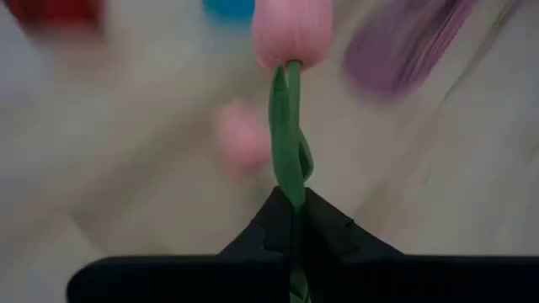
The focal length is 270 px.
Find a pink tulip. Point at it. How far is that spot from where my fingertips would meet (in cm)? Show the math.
Where the fingertips would meet: at (296, 201), depth ~ 11.0 cm
Pink tulip: at (244, 137), depth ~ 19.9 cm
Forward = object depth - fingertip depth = 19.9 - 11.0 = 8.9 cm
Right of the fingertips ~ -3.0 cm
Down from the fingertips ~ -3.1 cm
Straight-line distance = sqrt(forward**2 + right**2 + down**2) = sqrt(8.9**2 + (-3.0)**2 + (-3.1)**2) = 9.9 cm
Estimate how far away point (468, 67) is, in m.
0.262
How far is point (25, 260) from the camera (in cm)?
15.5
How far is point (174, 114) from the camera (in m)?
0.198
